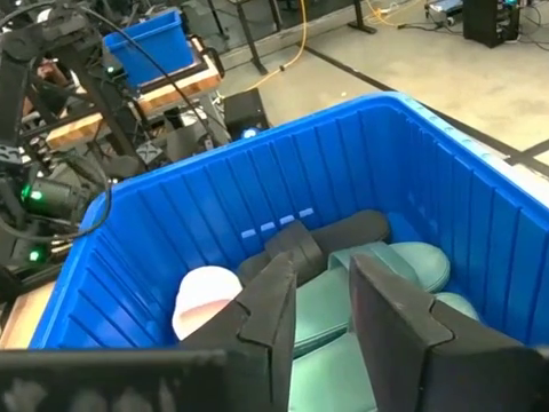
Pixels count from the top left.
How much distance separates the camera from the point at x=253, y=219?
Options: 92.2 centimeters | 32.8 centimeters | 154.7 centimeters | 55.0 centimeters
55.0 centimeters
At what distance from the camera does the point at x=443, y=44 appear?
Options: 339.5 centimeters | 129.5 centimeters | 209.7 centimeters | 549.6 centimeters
339.5 centimeters
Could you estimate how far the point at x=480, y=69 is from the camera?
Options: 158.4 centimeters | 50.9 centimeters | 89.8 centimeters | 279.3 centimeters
279.3 centimeters
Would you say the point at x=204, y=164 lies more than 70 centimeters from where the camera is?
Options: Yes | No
No
